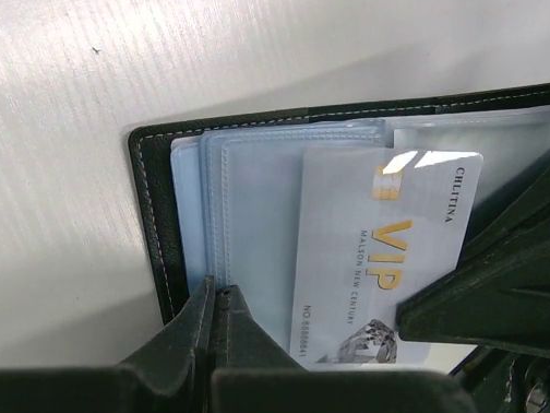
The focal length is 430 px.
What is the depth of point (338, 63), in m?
0.171
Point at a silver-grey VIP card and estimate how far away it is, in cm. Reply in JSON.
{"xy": [383, 213], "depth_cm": 13.5}
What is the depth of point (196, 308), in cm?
11.6
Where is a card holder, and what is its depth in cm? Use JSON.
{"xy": [150, 142], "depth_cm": 13.2}
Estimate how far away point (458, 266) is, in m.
0.145
